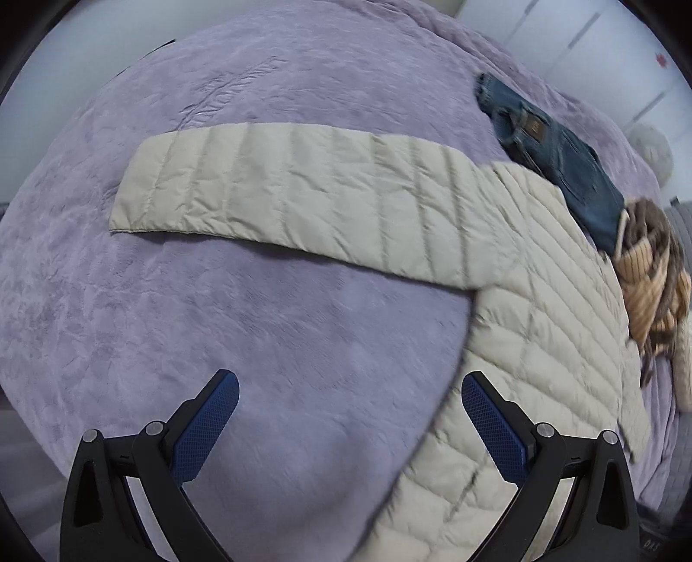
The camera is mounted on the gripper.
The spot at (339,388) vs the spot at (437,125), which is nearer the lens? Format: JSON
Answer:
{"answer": "spot at (339,388)"}
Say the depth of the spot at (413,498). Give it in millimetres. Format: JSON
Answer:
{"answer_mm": 157}
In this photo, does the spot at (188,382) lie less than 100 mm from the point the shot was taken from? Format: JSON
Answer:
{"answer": false}
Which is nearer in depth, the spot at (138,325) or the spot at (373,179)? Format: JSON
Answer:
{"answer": "spot at (138,325)"}
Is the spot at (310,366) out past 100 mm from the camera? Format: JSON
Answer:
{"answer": true}
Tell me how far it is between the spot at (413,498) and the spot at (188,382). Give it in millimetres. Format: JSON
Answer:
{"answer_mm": 193}
